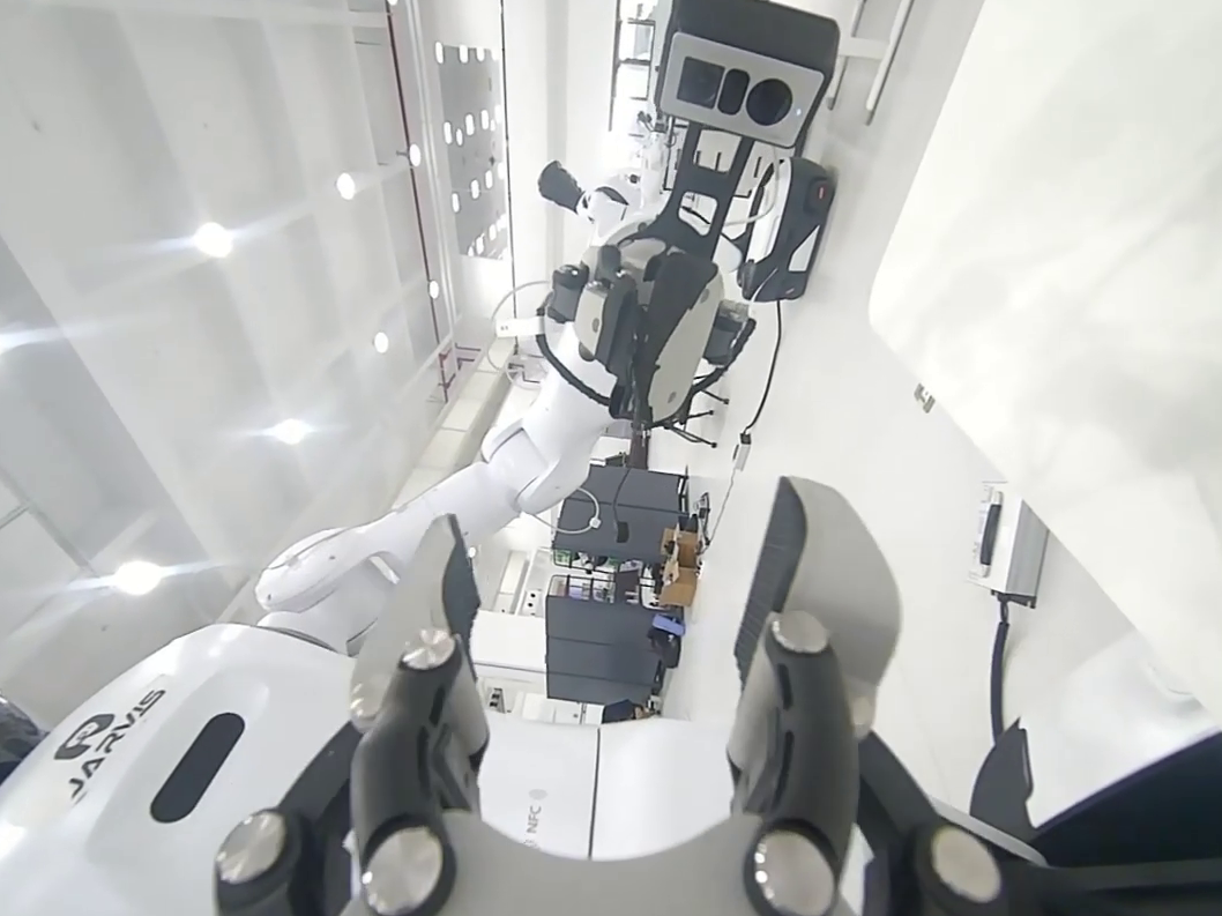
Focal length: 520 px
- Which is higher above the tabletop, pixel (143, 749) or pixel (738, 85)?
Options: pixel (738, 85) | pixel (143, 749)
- pixel (143, 749)
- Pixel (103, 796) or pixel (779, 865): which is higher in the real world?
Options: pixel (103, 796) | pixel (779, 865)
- pixel (103, 796)
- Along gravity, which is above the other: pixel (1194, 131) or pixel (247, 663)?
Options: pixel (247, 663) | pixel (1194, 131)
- pixel (247, 663)
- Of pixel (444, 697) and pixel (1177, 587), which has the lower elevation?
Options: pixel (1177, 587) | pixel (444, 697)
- pixel (1177, 587)
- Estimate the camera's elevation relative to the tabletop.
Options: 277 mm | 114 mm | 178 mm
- 277 mm
